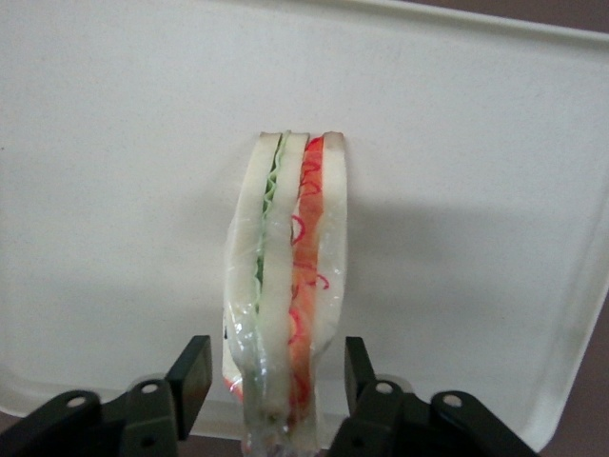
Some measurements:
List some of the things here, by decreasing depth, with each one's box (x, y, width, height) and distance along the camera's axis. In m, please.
1. white plastic tray: [0, 0, 609, 449], 0.204 m
2. wrapped sandwich: [223, 132, 123, 324], 0.154 m

